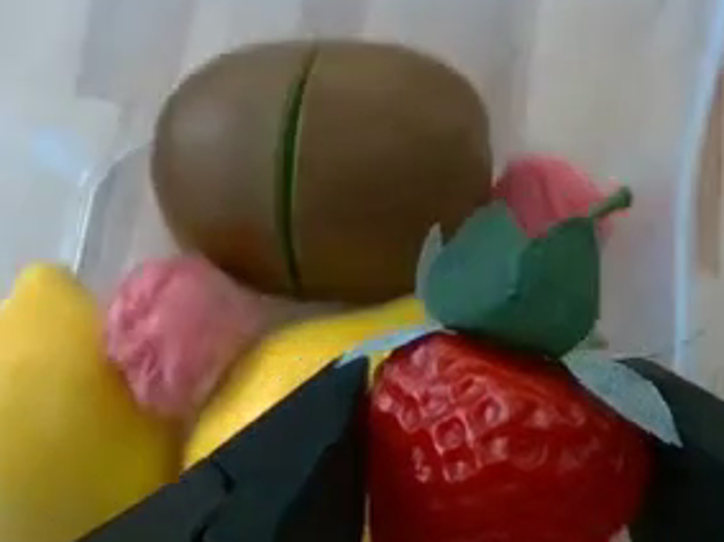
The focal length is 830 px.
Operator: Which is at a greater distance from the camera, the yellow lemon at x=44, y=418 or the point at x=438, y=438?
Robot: The yellow lemon at x=44, y=418 is further away.
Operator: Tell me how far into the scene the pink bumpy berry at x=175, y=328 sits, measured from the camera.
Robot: Around 0.140 m.
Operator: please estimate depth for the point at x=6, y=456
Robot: The camera is 0.141 m from the point at x=6, y=456.
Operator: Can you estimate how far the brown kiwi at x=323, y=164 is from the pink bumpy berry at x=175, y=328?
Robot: Close to 0.037 m.
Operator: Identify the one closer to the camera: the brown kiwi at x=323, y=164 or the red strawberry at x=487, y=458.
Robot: Should be the red strawberry.
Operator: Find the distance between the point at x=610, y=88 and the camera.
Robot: 0.192 m, roughly.
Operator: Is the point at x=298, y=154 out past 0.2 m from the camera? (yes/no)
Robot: no
